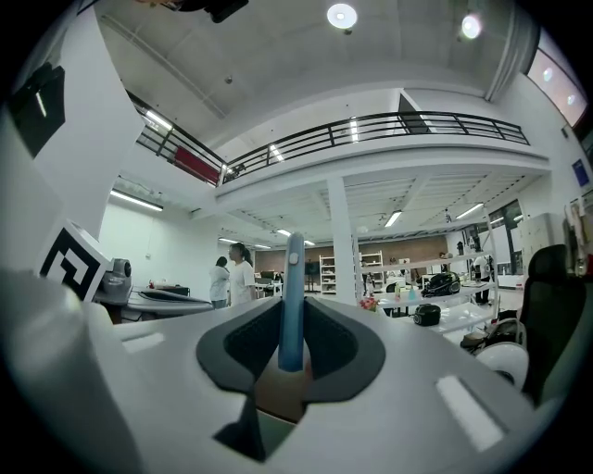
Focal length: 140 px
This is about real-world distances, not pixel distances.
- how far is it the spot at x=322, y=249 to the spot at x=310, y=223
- Best guess: 1.95 m.
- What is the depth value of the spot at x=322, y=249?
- Roughly 5.86 m.
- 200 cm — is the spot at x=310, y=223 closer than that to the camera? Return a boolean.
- false
